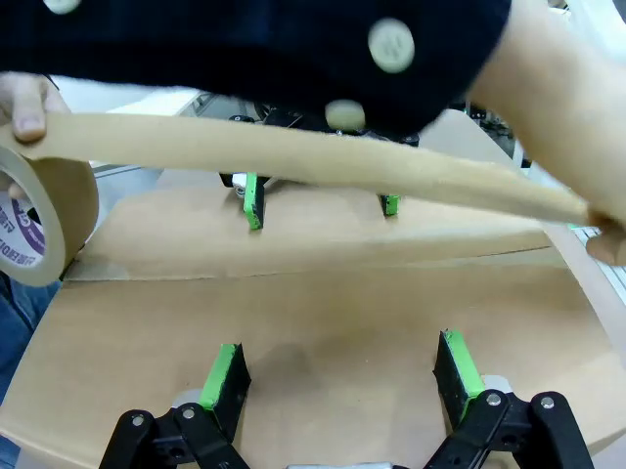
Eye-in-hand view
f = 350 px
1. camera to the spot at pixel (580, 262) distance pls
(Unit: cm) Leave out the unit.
31.0
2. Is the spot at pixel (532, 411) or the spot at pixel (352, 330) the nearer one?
spot at pixel (532, 411)
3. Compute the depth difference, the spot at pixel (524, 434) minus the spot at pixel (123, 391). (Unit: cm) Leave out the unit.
-6.1
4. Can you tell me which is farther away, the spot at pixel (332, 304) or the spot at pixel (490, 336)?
spot at pixel (332, 304)
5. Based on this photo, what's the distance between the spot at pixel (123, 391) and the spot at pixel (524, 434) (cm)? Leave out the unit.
16.9
